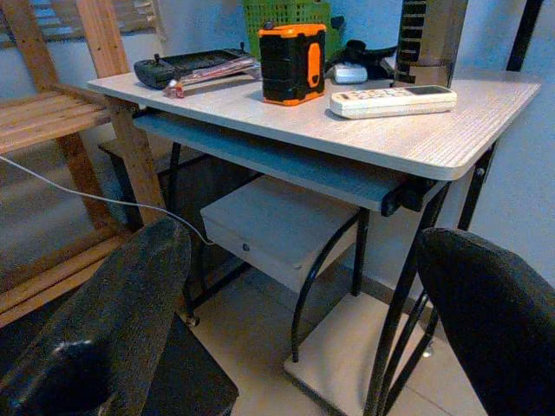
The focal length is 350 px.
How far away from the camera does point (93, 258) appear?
108.8cm

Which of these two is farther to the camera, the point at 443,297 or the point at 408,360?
the point at 408,360

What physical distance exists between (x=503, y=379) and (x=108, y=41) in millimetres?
756

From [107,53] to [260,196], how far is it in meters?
0.478

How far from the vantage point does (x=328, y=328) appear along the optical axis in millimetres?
932

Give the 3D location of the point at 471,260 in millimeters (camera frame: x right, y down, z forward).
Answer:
(43, 12, 78)

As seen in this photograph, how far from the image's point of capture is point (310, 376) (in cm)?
83.3

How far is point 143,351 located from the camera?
7.1cm

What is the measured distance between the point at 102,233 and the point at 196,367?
2.837 feet

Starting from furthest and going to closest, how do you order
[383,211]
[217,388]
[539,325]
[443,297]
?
[217,388] → [383,211] → [443,297] → [539,325]

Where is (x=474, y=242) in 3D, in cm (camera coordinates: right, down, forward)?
(4.7, 0.8, 8.2)

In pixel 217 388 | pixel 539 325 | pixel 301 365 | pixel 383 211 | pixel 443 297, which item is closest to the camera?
pixel 539 325

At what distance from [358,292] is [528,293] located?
98.8 cm

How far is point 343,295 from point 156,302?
1.063 meters

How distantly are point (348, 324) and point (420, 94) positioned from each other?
712 millimetres

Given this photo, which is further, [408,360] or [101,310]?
[408,360]

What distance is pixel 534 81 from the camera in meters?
0.491

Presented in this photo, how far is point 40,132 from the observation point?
65.4 centimetres

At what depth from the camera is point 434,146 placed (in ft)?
1.017

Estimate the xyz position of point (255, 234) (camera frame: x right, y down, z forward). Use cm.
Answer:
(-4.8, 6.4, 80.4)

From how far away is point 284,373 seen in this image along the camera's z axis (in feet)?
2.921

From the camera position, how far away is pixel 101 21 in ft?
2.058

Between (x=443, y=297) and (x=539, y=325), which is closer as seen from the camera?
(x=539, y=325)
